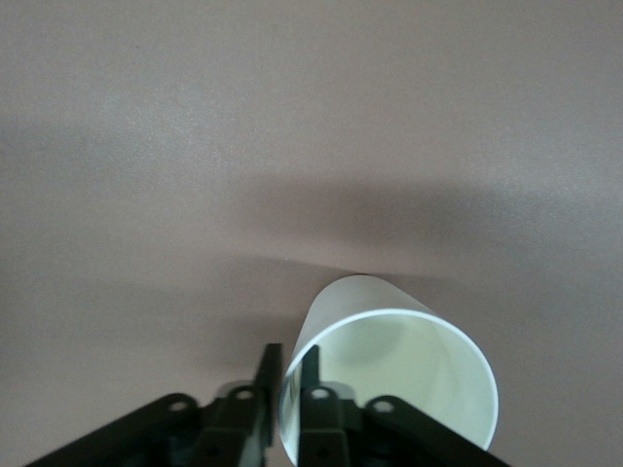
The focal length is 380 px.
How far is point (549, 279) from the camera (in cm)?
21.1
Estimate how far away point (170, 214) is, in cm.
20.1
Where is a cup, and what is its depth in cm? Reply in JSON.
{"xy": [389, 369], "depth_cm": 20.4}
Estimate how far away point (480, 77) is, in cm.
19.1
